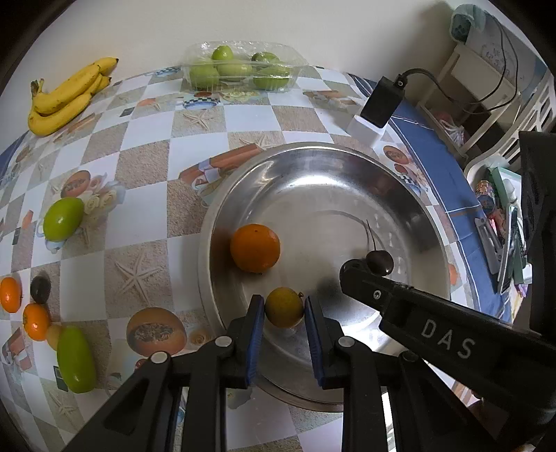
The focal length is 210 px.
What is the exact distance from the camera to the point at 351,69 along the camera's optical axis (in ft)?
1.175

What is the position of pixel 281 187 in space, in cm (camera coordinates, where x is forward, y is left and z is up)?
(19.1, 0.0, 5.3)

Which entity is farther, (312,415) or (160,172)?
(160,172)

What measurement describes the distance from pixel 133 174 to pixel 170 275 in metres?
0.119

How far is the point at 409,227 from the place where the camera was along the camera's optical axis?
0.204m

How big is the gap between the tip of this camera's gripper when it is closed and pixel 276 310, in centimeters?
1.5

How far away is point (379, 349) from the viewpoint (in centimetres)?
16.1

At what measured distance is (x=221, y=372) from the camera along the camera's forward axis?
0.210 ft

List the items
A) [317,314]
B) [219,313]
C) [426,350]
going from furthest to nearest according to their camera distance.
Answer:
[219,313] > [317,314] > [426,350]

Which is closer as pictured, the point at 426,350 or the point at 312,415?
the point at 426,350

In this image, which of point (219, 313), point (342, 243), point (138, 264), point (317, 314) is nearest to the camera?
point (317, 314)

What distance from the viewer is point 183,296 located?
147mm

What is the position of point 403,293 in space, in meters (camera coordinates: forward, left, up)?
(0.066, -0.043, -0.017)

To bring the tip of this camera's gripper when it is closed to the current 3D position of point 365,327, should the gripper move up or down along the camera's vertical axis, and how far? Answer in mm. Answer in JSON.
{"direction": "down", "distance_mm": 37}

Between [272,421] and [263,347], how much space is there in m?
0.066

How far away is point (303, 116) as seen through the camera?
25.3 centimetres

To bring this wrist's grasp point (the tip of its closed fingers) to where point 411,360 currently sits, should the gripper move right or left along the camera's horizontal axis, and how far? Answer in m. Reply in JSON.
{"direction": "right", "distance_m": 0.050}

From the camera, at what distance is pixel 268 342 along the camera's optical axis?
14.2 cm

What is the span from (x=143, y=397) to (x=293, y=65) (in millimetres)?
356

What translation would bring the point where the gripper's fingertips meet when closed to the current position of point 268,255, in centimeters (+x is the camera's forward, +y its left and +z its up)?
(1.4, 0.9, 2.7)

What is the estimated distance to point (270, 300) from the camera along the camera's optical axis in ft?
0.392

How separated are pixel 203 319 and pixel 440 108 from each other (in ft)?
2.416

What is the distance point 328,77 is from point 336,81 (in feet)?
0.060

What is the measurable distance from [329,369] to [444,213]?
309mm

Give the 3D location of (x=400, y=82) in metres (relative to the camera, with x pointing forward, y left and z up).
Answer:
(0.174, -0.145, 0.199)

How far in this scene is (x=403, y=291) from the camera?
0.066 m
